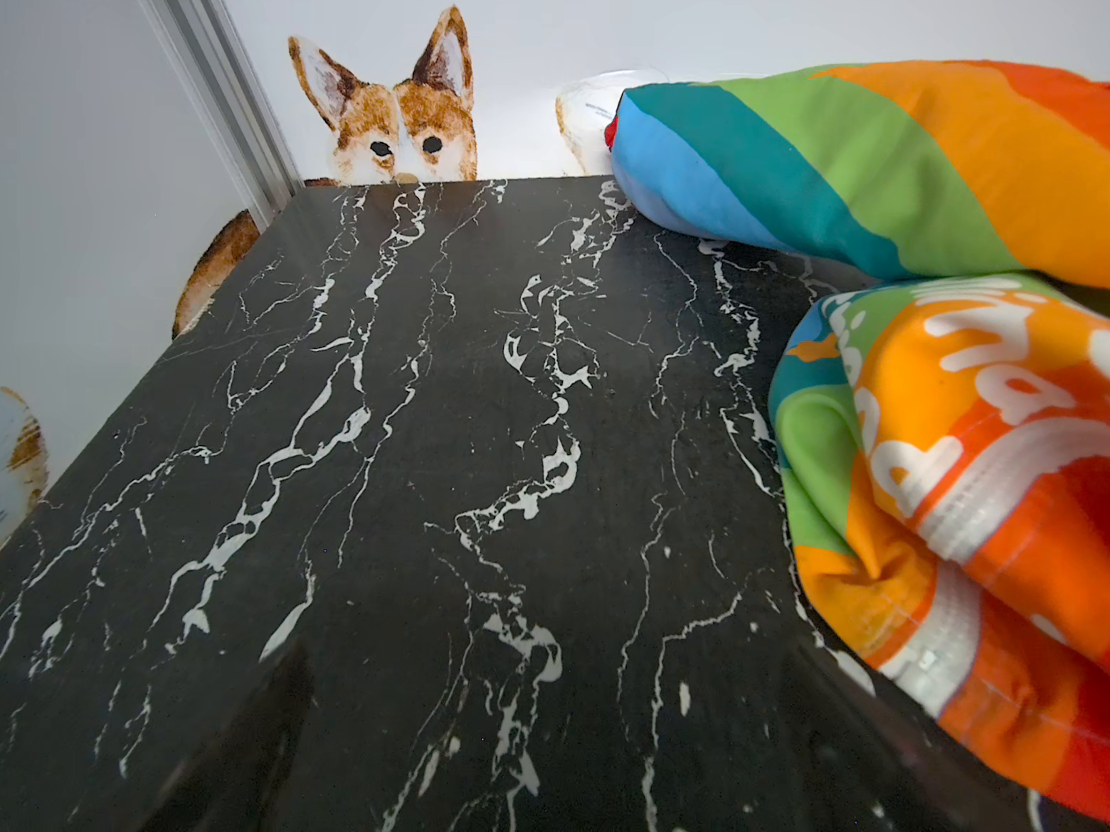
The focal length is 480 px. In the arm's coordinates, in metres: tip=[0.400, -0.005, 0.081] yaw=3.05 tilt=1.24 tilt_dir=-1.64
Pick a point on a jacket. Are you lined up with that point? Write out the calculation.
Jacket: at (989, 437)
Where the gripper would land if lowered straight down: (567, 743)
Error right in the picture ≈ 0.126 m
Error up in the picture ≈ 0.057 m
Picture right, in the arm's axes = (cos(yaw), sin(yaw)) = (cos(3.05), sin(3.05)) = (-0.996, 0.091)
Picture up, in the arm's axes = (-sin(yaw), cos(yaw)) = (-0.091, -0.996)
Move = error right × picture right + error up × picture up = 0.126 × (-0.996, 0.091) + 0.057 × (-0.091, -0.996) = (-0.131, -0.045) m
Target = tip + move = (0.400, -0.005) + (-0.131, -0.045) = (0.269, -0.050) m
Distance to move = √((-0.131)² + (-0.045)²) = 0.139 m
Lined up (within 0.02 m)? 0.139 ≥ 0.02, so no
